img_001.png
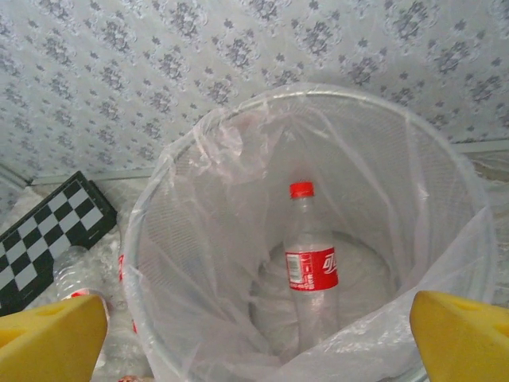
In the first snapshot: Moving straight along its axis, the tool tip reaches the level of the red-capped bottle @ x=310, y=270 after 22.1 centimetres.
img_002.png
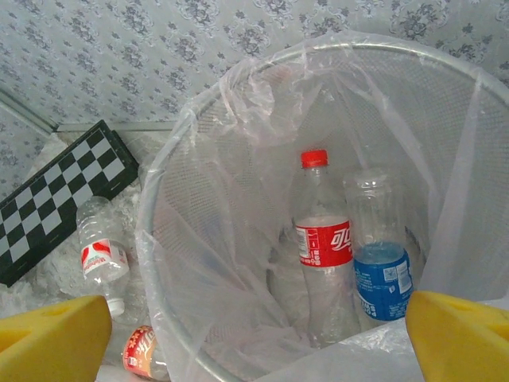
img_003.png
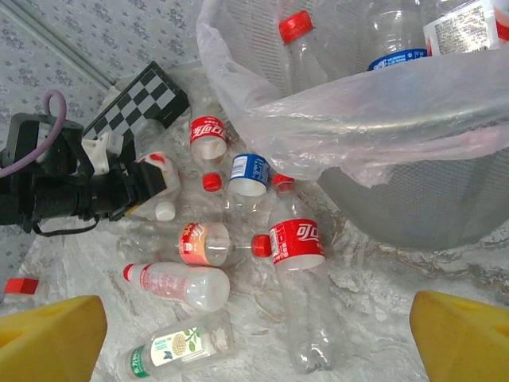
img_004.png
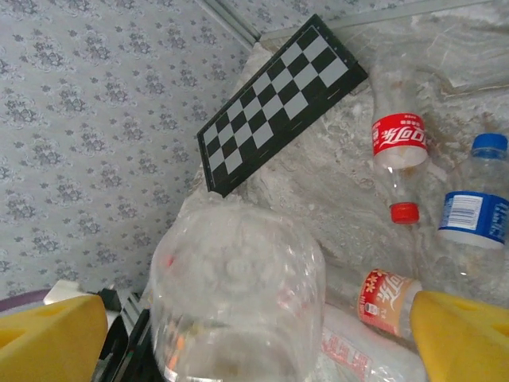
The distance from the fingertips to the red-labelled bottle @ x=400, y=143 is 33.1 centimetres.
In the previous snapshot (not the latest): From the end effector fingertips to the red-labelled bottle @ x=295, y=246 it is 26.8 centimetres.
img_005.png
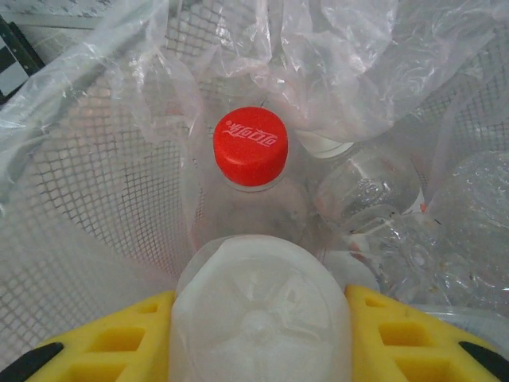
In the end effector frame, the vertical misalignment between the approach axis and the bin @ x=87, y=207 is 1.9 centimetres up.
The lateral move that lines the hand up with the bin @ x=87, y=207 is 6.1 centimetres left.
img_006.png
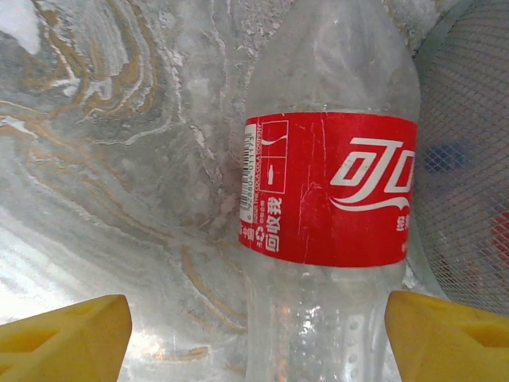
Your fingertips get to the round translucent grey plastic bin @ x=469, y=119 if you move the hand 8.6 centimetres right, 4.5 centimetres up and 5.6 centimetres forward.
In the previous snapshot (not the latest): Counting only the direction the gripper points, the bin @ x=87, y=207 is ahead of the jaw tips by 2.9 centimetres.
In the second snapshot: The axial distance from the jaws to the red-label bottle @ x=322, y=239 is 21.9 centimetres.
